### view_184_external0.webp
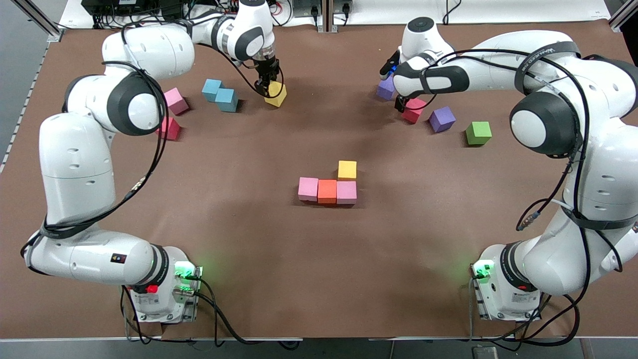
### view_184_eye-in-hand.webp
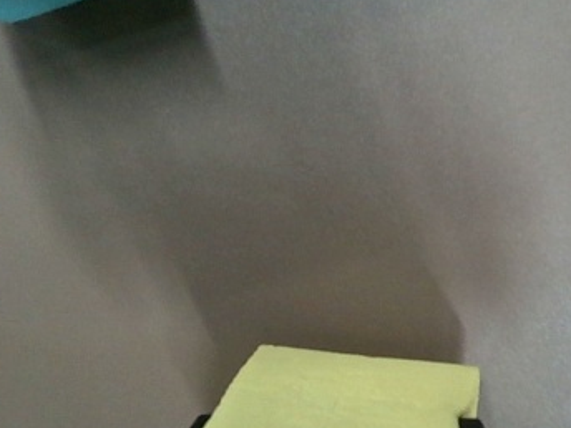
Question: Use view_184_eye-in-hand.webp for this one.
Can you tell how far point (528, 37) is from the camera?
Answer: 16.8 cm

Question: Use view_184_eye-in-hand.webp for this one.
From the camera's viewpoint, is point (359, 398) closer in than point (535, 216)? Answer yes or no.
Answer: yes

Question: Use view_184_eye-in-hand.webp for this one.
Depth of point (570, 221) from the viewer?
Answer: 17.2 cm

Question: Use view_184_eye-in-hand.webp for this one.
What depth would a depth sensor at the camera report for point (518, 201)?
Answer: 17.5 cm

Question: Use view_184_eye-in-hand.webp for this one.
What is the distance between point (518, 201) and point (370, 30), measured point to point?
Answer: 6.4 cm

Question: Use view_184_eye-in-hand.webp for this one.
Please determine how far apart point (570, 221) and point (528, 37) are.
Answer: 5.2 cm

